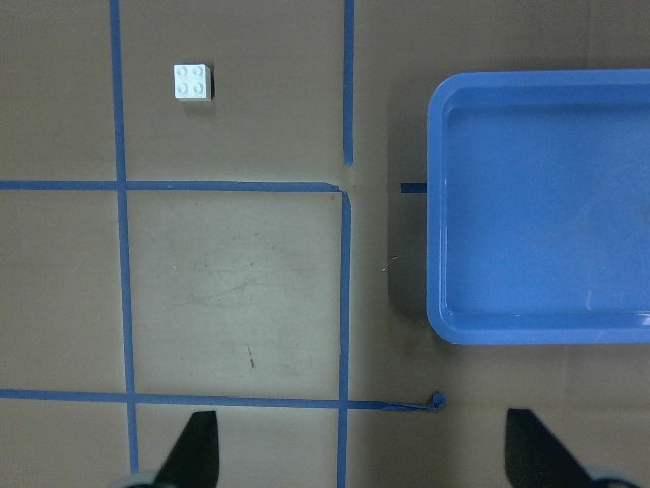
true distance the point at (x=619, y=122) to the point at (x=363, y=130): 10.2 in
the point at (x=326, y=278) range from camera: 20.0 in
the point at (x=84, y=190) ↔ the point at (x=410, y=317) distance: 14.8 in
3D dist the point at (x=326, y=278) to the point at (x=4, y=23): 16.8 in
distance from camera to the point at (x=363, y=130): 19.1 in
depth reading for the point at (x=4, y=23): 19.1 in
